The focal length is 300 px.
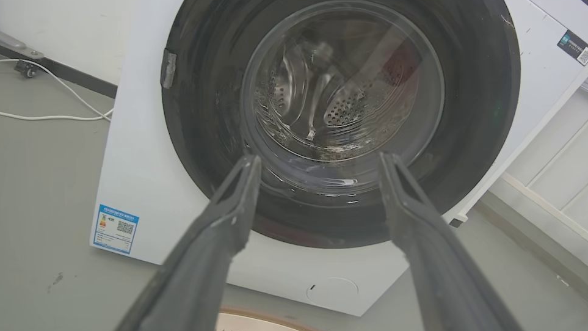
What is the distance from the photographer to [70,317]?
0.539 metres

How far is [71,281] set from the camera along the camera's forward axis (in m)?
0.584

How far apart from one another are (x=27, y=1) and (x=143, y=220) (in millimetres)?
861

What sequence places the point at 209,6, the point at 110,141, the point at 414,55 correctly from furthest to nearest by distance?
the point at 110,141 > the point at 414,55 > the point at 209,6

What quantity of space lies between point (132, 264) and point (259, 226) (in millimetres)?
309

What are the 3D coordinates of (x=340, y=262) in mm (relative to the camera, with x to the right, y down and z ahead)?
(96, 200, 624)

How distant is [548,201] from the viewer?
1.541 meters

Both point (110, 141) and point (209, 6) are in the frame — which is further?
point (110, 141)

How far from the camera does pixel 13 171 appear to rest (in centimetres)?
71.0

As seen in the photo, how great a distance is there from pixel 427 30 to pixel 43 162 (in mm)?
891

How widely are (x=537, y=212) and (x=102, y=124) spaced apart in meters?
2.135

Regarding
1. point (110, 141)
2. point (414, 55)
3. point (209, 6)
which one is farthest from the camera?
point (110, 141)

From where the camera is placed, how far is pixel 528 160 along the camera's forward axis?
62.77 inches

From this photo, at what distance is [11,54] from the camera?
3.203ft

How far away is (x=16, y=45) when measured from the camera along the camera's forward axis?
0.948 metres

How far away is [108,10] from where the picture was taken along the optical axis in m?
0.911

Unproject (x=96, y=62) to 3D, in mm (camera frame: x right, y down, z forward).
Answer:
(-641, -335, 1002)

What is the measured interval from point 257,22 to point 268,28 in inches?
0.76

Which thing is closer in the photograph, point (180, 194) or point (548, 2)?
point (548, 2)

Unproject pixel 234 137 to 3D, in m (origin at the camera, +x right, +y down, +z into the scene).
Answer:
(-0.089, -0.043, 0.463)

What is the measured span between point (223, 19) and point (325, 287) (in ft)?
1.839

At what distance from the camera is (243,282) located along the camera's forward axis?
2.183ft

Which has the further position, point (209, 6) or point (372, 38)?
point (372, 38)
